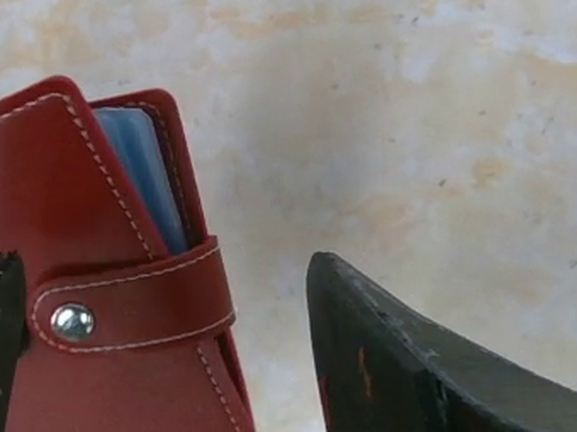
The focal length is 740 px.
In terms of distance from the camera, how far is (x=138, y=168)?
16.0 cm

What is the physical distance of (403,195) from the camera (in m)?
0.335

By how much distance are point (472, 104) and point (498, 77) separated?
15 millimetres

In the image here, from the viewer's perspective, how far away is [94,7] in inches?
14.59

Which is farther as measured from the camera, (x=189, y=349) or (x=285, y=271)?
(x=285, y=271)

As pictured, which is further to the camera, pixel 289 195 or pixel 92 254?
pixel 289 195

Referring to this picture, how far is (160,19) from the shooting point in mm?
362

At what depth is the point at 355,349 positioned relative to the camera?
113 millimetres

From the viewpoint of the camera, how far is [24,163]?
0.146 meters

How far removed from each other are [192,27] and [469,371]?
0.297 metres

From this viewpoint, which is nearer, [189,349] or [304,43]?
[189,349]

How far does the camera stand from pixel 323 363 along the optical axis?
13.8cm

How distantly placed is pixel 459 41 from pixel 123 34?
6.45 inches

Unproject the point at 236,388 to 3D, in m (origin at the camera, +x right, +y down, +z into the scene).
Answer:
(-0.013, 0.042, 0.182)

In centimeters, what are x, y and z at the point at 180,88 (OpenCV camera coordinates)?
(-5.4, -6.3, 35.9)

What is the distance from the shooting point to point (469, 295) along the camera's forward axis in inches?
12.92

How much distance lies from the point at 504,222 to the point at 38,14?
0.257 m

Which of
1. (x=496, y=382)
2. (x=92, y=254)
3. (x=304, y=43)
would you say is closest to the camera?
(x=496, y=382)

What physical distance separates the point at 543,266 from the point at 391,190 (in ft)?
0.225

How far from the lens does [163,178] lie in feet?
0.536

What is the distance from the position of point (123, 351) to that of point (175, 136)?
2.02 inches

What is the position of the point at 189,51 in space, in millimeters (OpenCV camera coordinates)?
(-50, -82, 358)

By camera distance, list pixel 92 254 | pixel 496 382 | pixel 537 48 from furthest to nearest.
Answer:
pixel 537 48 → pixel 92 254 → pixel 496 382
